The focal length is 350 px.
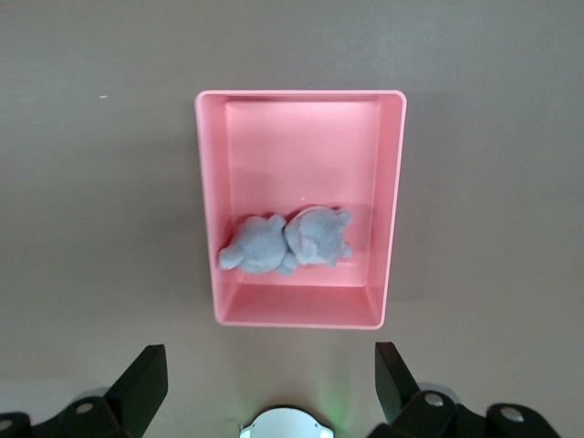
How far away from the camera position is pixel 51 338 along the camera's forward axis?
2.158ft

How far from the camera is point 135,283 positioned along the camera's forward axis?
605mm

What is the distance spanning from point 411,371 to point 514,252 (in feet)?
0.90

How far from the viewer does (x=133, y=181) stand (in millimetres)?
543

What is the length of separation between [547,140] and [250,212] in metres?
0.44

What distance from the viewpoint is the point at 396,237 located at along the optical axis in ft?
1.80

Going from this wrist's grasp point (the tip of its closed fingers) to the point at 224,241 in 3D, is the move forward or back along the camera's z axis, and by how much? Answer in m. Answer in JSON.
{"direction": "forward", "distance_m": 0.361}

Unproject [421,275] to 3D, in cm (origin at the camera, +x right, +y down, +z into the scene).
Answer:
(20.4, 8.8, 56.7)

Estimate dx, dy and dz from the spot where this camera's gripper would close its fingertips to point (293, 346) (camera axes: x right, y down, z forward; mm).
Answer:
(9, 165, 465)

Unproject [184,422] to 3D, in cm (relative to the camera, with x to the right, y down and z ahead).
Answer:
(-22.2, 40.9, 70.9)

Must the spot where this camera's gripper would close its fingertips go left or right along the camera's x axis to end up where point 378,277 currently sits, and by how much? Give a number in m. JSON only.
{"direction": "right", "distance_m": 0.131}

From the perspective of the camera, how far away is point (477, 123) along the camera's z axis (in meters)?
0.48

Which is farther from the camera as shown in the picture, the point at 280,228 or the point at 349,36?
the point at 280,228

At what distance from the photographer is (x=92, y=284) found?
0.61 m

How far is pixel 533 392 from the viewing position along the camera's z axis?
63.2cm

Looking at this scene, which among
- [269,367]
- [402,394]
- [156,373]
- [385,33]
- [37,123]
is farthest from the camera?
[269,367]

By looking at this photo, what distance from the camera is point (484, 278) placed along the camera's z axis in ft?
1.84

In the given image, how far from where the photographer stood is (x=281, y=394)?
0.67 m

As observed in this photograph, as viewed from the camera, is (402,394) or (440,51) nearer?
(402,394)

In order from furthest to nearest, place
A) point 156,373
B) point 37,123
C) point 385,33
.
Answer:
point 37,123
point 385,33
point 156,373

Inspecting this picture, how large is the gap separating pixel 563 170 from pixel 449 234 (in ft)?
0.58

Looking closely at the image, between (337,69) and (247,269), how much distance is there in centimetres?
30.4

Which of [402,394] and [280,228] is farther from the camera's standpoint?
[280,228]

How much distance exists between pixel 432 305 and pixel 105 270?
555 mm

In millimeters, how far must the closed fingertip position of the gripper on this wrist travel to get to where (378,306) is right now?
362

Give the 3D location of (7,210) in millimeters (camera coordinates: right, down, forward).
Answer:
(-469, -17, 573)

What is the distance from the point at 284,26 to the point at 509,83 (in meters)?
0.31
